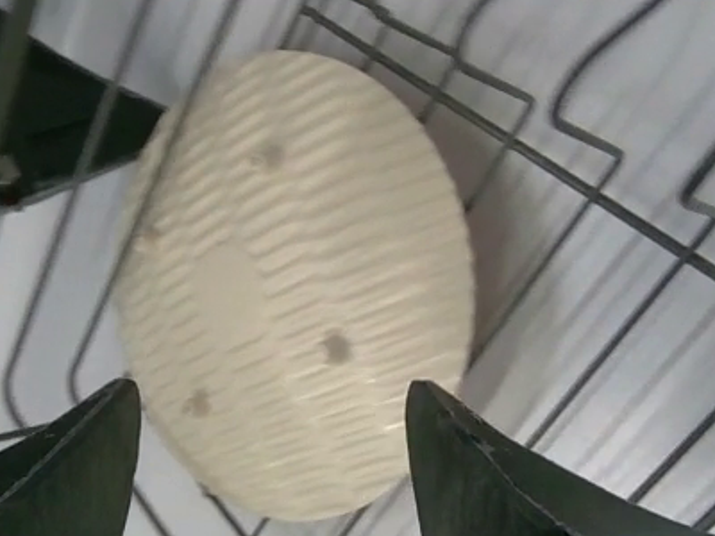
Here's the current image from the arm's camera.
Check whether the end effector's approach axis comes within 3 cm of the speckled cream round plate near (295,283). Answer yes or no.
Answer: No.
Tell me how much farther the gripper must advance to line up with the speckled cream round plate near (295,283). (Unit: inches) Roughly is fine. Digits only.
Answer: 3
